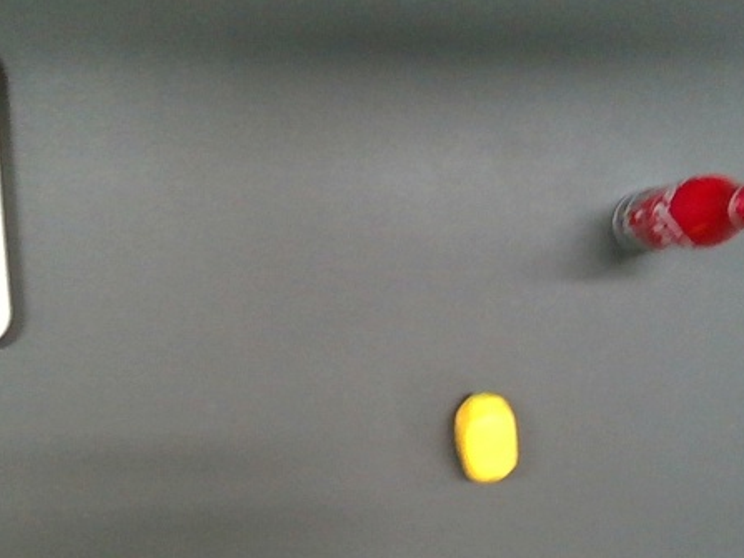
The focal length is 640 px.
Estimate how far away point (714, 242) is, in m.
0.438
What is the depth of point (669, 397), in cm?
58.5
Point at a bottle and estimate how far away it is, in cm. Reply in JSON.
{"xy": [699, 212], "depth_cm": 43.1}
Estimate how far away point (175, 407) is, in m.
0.588
